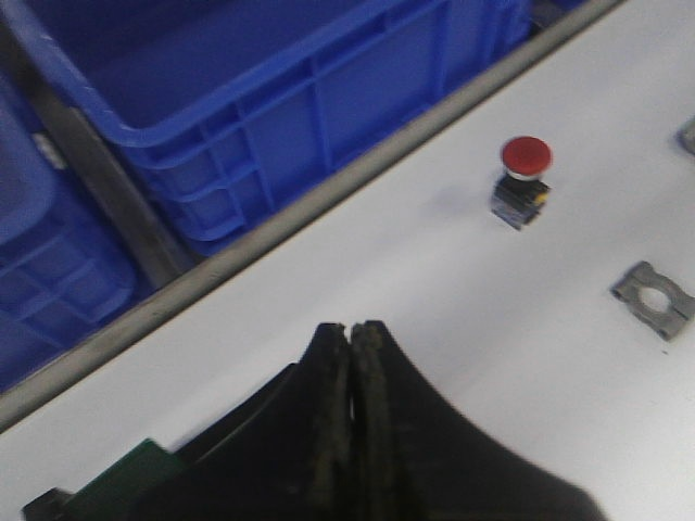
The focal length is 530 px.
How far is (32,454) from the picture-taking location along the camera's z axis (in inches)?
16.15

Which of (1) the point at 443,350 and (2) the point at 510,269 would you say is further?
(2) the point at 510,269

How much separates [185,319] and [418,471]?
42.7 cm

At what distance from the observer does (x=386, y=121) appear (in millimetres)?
499

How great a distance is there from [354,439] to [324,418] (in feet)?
0.073

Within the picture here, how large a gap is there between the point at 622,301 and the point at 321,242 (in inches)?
9.91

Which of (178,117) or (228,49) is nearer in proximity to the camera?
(178,117)

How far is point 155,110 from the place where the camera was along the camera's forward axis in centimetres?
55.0

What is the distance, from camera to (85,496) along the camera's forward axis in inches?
11.72

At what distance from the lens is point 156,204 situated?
18.77 inches

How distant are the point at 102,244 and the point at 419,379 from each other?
0.363 meters

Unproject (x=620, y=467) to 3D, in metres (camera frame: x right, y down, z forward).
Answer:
(0.178, 0.151, 0.352)

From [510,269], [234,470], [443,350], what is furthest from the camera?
[510,269]

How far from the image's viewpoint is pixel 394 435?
0.242ft

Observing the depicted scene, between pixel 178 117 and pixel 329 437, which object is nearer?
pixel 329 437

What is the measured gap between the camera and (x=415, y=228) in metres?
0.484

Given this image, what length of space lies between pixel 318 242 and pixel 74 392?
235 millimetres

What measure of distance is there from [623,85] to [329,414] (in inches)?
22.93

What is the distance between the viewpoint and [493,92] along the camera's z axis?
1.869ft

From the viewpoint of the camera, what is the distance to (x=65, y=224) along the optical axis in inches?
13.28

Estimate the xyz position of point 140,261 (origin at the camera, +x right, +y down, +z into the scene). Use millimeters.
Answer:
(-176, 21, 453)

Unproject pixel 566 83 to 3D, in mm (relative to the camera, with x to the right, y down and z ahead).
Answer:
(230, -162, 566)

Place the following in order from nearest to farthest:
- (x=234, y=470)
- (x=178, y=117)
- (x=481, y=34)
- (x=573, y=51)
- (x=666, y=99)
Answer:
(x=234, y=470), (x=178, y=117), (x=481, y=34), (x=666, y=99), (x=573, y=51)
